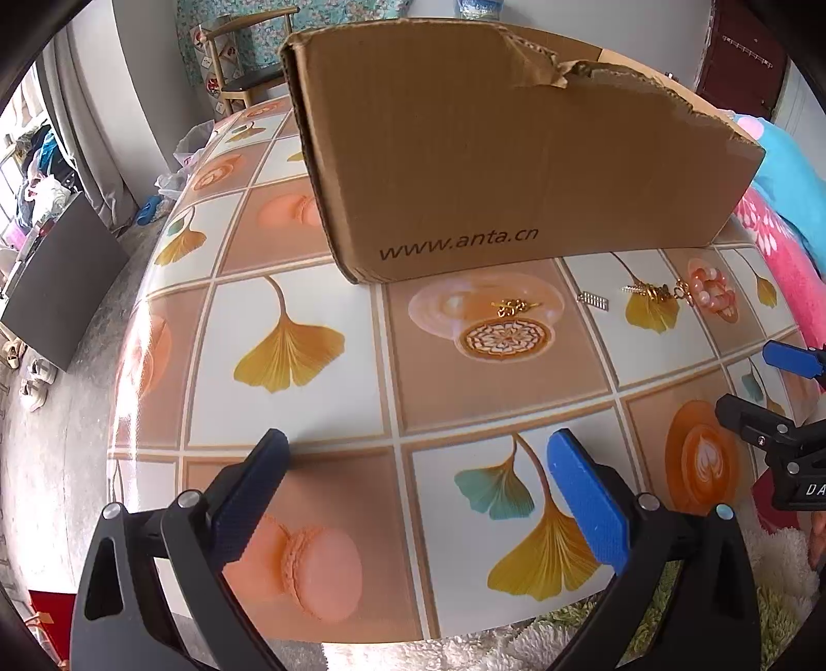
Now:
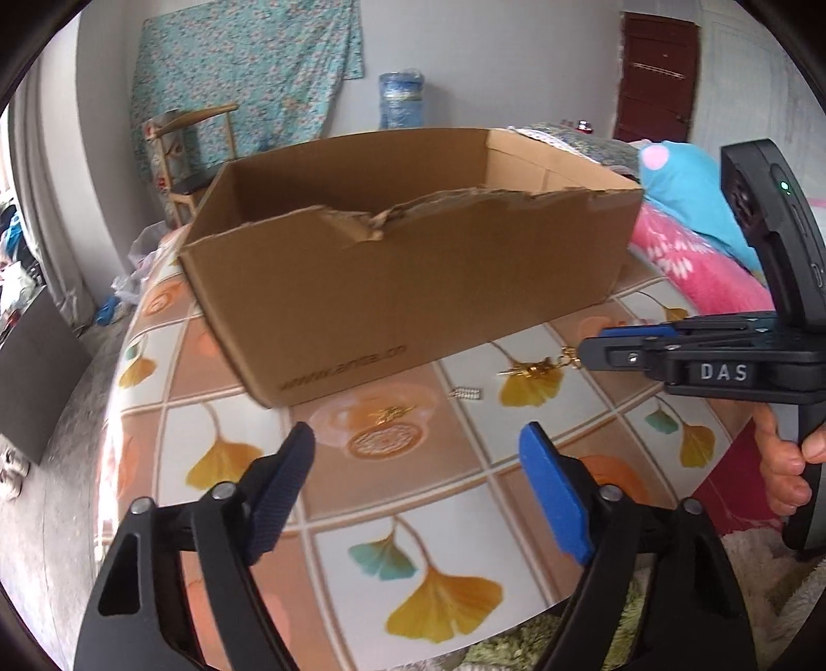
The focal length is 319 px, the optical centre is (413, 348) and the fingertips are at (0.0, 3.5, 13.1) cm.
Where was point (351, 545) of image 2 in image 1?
[460, 470]
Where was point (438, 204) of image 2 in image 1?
[620, 77]
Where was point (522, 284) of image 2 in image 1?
[660, 199]
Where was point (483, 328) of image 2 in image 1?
[613, 234]
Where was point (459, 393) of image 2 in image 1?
[586, 298]
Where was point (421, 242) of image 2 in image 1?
[596, 111]
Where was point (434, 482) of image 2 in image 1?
[560, 398]
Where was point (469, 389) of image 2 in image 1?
[595, 297]
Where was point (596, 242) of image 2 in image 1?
[721, 184]
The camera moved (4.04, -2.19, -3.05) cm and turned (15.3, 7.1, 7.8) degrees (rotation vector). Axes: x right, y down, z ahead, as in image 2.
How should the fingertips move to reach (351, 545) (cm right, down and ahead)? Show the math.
In image 1: (460, 470)
Lens distortion: too large to triangulate
Depth by eye: about 12.5 cm
Right of the camera: about -2.8 cm
Down from the camera: about 9.1 cm
Offset = (right, down, depth) - fingertips = (-2.8, 9.1, 12.5) - (0.0, 3.5, 13.1) = (-2.8, 5.6, -0.6) cm
Would closing now pinch that exact spot? no
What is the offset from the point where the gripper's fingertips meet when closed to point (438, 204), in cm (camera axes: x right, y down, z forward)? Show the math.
In image 1: (620, 77)
Lens distortion: too large to triangulate
Depth by eye: about 12.3 cm
Right of the camera: about 1.0 cm
Down from the camera: about -6.0 cm
Offset = (right, down, depth) - fingertips = (1.0, -6.0, 12.3) - (0.0, 3.5, 13.1) = (1.0, -9.5, -0.8) cm
Would closing now pinch that exact spot? no
